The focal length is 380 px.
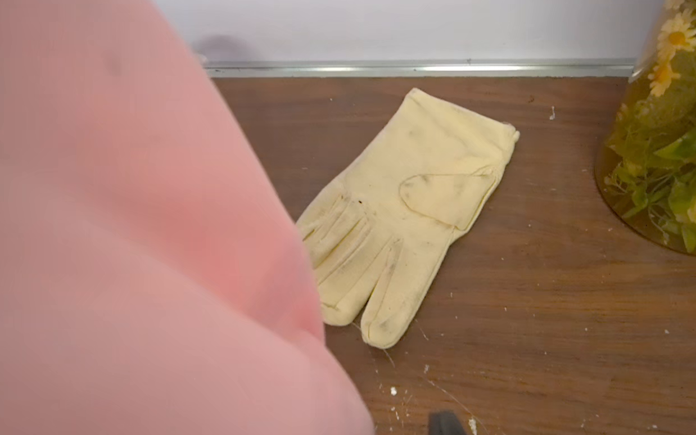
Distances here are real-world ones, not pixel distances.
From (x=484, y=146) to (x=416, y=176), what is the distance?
7.5 centimetres

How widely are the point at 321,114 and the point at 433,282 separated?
0.759ft

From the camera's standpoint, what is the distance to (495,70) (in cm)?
43.5

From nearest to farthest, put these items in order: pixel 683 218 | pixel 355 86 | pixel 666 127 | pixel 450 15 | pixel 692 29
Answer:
pixel 692 29
pixel 666 127
pixel 683 218
pixel 450 15
pixel 355 86

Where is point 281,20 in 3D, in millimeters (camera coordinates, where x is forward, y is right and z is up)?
(453, -75, 217)

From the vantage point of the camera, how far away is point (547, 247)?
31.3 cm

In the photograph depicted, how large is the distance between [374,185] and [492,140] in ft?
0.418

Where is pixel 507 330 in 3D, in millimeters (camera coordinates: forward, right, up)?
(282, 124, -81)

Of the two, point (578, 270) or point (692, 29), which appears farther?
point (578, 270)

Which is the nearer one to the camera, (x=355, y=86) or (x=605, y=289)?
(x=605, y=289)

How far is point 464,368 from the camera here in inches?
10.72

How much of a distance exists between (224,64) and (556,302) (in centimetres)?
47.2

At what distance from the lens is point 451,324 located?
0.291m

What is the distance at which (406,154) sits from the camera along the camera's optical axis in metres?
0.376

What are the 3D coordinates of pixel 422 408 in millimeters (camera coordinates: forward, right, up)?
(262, 54, -125)

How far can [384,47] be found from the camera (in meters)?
0.451

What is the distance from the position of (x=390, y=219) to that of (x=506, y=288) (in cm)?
11.2

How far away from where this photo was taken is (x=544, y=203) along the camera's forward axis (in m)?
0.336

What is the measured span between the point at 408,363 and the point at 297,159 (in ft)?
0.747

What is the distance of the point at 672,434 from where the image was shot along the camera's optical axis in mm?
230

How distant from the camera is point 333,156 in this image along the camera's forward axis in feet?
1.321

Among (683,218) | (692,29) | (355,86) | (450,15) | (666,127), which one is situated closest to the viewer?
(692,29)

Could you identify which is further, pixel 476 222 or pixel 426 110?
pixel 426 110
